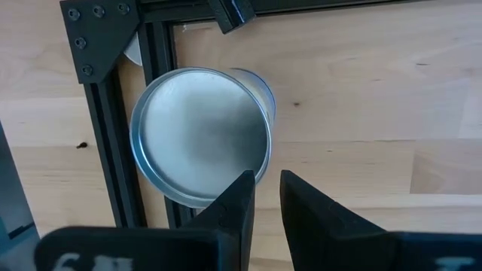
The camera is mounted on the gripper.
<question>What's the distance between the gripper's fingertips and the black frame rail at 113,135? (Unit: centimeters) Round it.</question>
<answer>16 cm.</answer>
